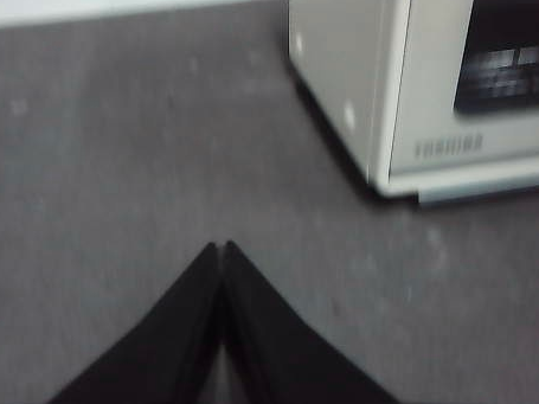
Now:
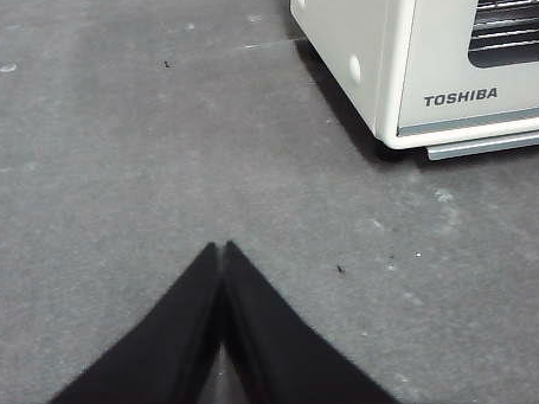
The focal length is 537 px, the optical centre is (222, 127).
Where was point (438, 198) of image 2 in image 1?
[429, 238]
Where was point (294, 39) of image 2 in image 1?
[293, 78]
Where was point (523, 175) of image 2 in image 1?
[508, 216]
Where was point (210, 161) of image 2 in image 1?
[212, 200]
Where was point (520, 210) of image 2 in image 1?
[505, 250]
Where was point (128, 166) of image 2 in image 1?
[135, 204]
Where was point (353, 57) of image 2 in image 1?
[347, 104]
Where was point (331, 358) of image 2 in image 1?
on the gripper
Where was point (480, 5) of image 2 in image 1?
[462, 61]
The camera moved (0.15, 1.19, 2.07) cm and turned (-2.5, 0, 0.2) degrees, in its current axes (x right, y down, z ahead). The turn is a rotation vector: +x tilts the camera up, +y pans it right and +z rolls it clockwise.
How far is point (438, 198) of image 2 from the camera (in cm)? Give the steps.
In image 1: (429, 238)
Lens distortion: small
With the camera's turn undone = (429, 238) rotated by (2.5, 0, -0.2) degrees = (428, 213)
Parallax in y = 213 - 198 = 15 px
Pixels from centre = 213 - 127 = 86 px
Depth = (focal length * move down - pixels from centre * move ahead) / parallax = (537 * 1.19 - 86 * 2.07) / 15 = (639.03 - 178.02) / 15 = 461.01 / 15 = 30.7 cm
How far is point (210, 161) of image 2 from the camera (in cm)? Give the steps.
In image 1: (212, 200)
Lens distortion: small
With the camera's turn undone = (212, 200) rotated by (2.5, 0, -0.2) degrees = (212, 176)
Parallax in y = 176 - 161 = 15 px
Pixels from centre = 176 - 127 = 49 px
Depth = (focal length * move down - pixels from centre * move ahead) / parallax = (537 * 1.19 - 49 * 2.07) / 15 = (639.03 - 101.43) / 15 = 537.6 / 15 = 35.8 cm
